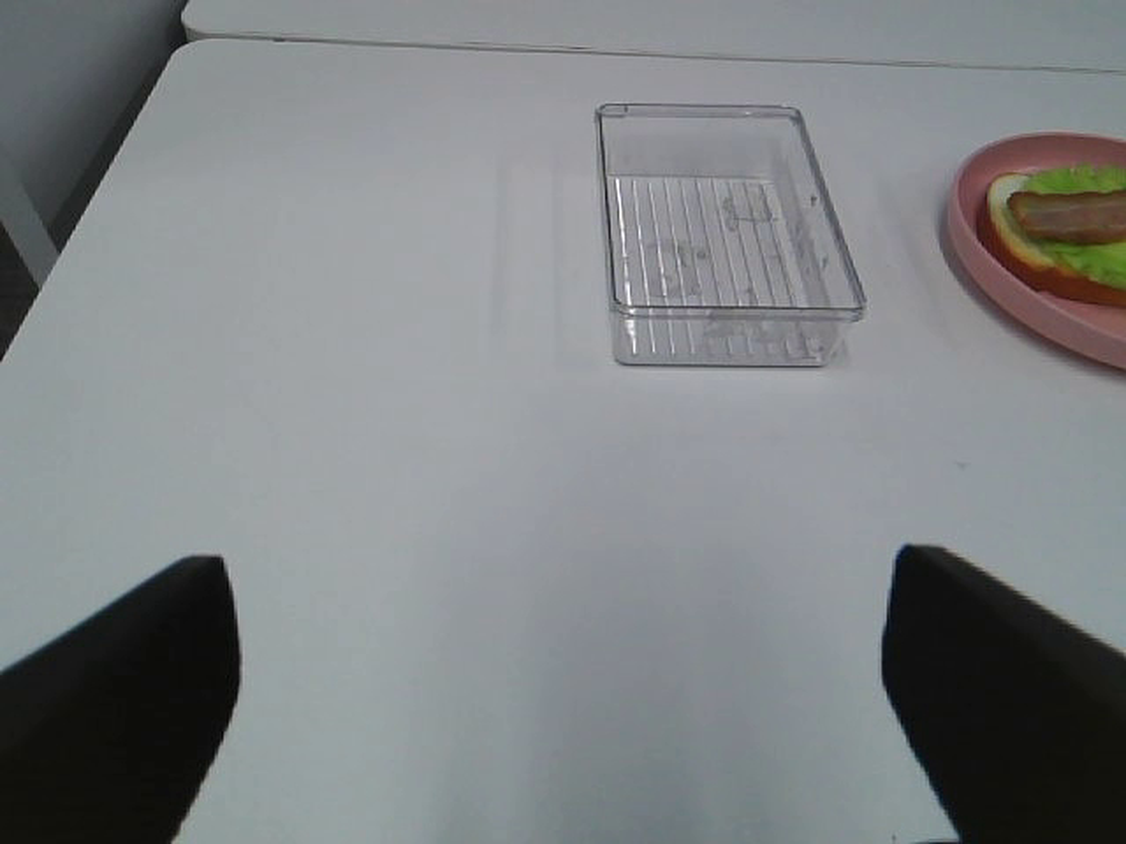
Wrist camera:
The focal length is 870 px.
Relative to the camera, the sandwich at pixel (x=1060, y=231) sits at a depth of 20.6 inches.
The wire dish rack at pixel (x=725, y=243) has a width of 5.7 inches.
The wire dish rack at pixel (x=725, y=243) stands 1.8 inches high.
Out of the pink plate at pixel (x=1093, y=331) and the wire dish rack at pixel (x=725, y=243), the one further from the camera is the wire dish rack.
